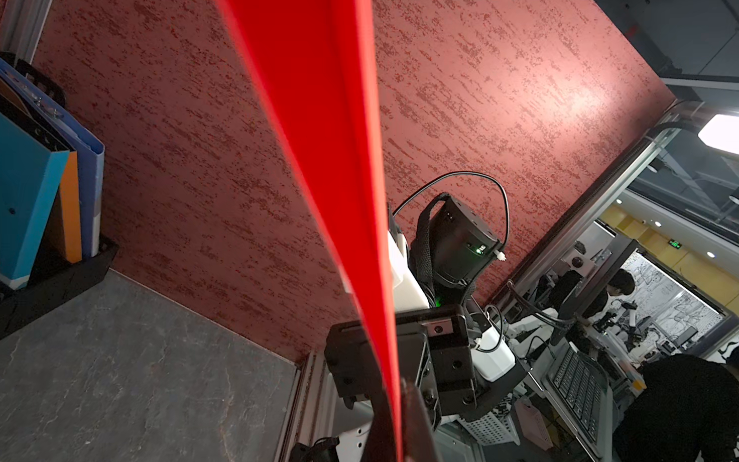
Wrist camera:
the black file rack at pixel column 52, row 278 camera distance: 56.8cm.
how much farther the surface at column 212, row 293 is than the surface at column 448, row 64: 21.9cm.
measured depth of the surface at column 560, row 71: 59.0cm.
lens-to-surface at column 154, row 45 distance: 61.0cm.
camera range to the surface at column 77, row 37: 61.1cm.
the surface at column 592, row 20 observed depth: 54.9cm.
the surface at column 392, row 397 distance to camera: 8.2cm.
